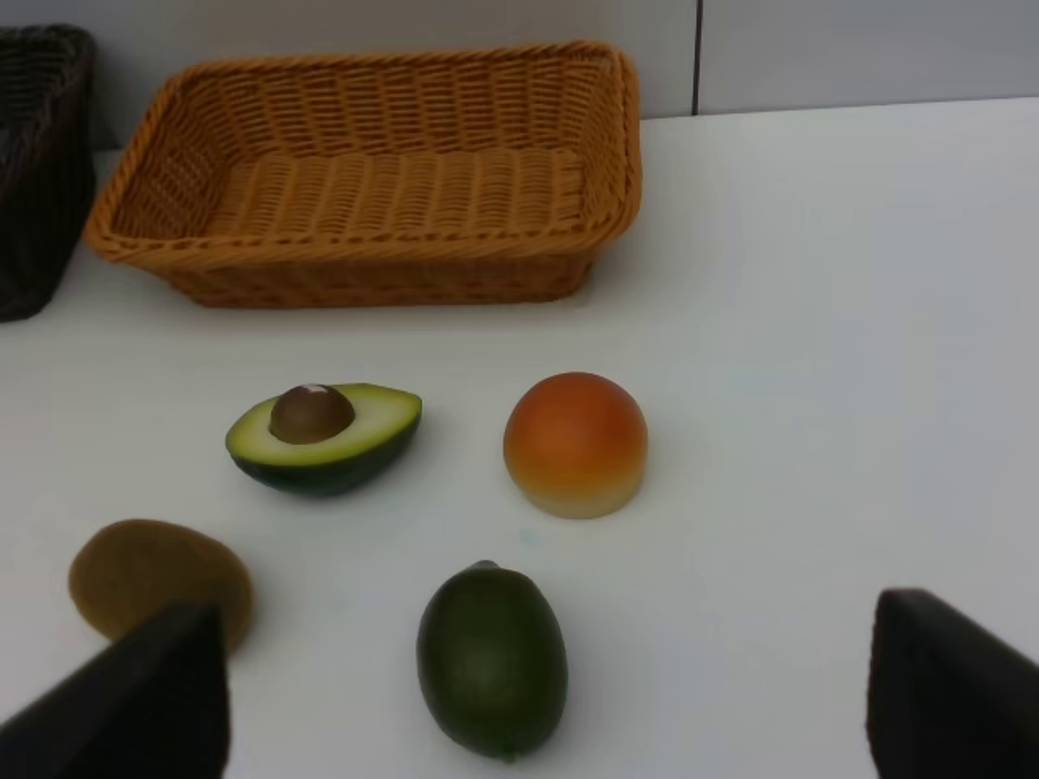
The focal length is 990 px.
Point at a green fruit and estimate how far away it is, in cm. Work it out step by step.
Position in the image: (494, 658)
Edges: (417, 667), (564, 657)
Span in the image = sqrt((564 - 417)**2 + (667 - 657)**2) = 147 px
Actual span ~ 5.4 cm
Distance = focal length * actual span / span in the image = 990 * 5.4 / 147 = 36.4 cm
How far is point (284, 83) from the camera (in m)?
0.643
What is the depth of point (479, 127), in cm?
66.2
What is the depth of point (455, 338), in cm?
54.6
